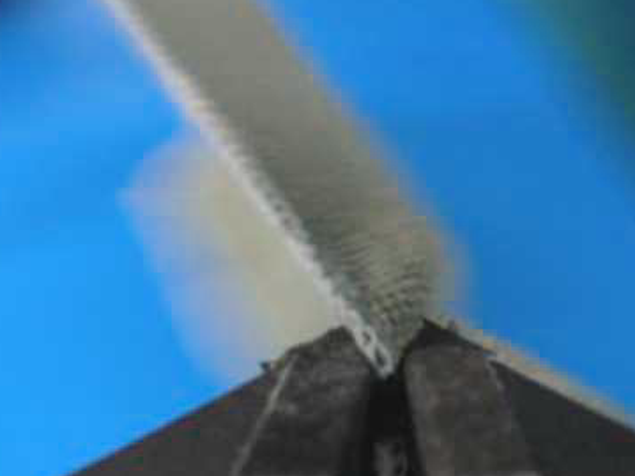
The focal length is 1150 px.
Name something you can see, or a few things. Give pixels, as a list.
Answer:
- hem (273,114)

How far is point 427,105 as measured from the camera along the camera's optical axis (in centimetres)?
70.2

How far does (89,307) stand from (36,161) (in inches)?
4.31

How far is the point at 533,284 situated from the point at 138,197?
23.7 cm

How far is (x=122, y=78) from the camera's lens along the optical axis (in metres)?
0.735

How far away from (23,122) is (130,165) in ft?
0.267

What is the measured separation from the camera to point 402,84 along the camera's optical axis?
2.336 feet

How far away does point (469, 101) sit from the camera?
27.50 inches

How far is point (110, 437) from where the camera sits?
61.2cm

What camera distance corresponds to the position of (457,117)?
695 millimetres

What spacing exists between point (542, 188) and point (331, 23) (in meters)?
0.180

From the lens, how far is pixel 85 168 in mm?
707

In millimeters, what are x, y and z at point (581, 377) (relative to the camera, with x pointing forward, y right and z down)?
(592, 138, 73)

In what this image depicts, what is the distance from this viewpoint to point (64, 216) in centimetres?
70.4

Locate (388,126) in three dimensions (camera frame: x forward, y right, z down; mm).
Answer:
(691, 42, -67)
